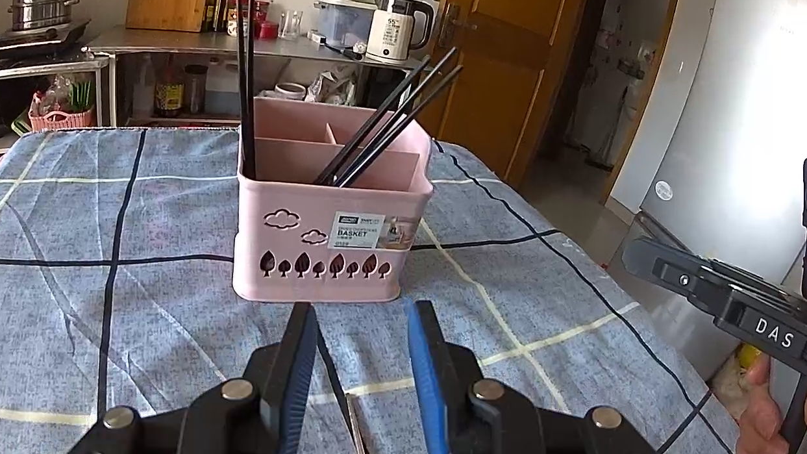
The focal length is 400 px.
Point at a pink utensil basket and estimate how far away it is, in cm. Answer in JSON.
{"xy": [306, 243], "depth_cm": 29.7}
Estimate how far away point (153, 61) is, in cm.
125.2
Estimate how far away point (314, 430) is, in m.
0.222
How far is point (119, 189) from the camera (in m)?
0.392
